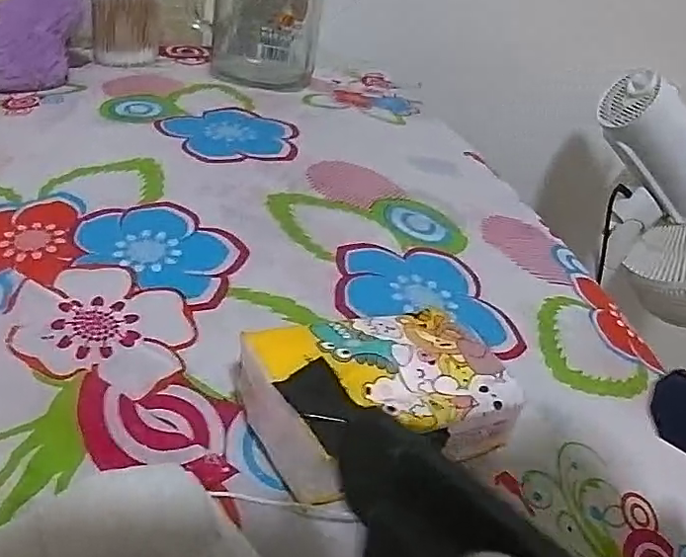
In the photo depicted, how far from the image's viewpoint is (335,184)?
0.321 m

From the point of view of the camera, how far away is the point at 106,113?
0.357 m

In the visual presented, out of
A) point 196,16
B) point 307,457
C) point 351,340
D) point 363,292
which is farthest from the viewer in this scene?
point 196,16

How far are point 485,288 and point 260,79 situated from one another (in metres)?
0.253

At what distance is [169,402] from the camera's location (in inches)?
6.75

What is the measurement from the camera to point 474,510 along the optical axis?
0.071 m

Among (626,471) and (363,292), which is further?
(363,292)

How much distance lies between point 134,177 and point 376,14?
15.46 inches

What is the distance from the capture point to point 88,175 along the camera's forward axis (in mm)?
281

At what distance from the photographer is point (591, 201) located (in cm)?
80.2

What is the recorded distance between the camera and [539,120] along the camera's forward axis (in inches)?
27.90

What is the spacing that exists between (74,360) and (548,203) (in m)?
0.723

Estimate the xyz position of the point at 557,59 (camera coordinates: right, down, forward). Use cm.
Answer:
(26.4, -27.0, 66.4)

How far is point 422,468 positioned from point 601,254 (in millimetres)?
634

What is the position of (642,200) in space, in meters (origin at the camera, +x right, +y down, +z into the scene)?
(0.331, -0.104, 0.613)

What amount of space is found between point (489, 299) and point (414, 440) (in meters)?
0.187

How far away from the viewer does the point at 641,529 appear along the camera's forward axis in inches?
7.05

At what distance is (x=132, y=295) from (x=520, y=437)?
144 mm

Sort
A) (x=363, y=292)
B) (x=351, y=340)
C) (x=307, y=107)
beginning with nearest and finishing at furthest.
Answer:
1. (x=351, y=340)
2. (x=363, y=292)
3. (x=307, y=107)

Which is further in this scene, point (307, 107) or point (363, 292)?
point (307, 107)

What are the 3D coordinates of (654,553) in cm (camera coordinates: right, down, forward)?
(11.1, 8.0, 17.2)

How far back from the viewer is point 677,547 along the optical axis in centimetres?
17.8

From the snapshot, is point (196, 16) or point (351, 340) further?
point (196, 16)
